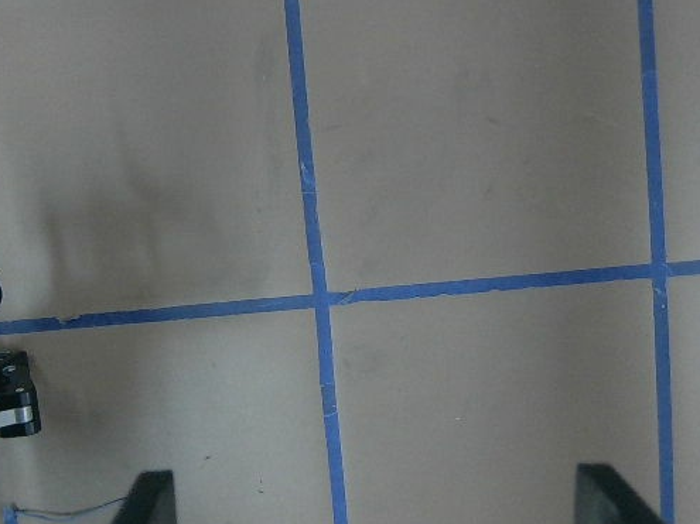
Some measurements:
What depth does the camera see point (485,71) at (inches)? roughly 17.8 in
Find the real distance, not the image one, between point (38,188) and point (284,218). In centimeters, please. roughly 17.6 cm
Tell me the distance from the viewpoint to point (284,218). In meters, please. roughly 0.463 m
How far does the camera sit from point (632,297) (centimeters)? roughly 47.3 cm
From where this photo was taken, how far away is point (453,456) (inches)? roughly 19.1 in
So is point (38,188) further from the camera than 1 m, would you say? no
